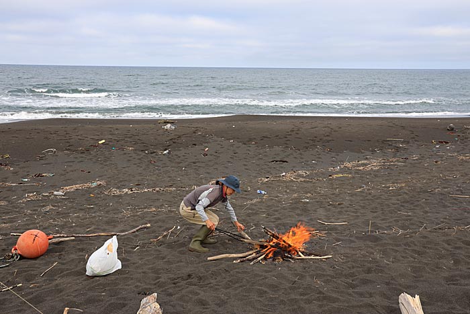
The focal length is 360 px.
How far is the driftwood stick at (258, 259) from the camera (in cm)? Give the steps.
Edge pixels: (250, 264), (265, 255)
Physical size: about 24.1 cm
Size in pixels = sqrt((265 - 250)^2 + (264 - 255)^2) = 17 px
Distance = focal length * physical size / size in pixels = 360 * 24.1 / 17 = 510.4 cm
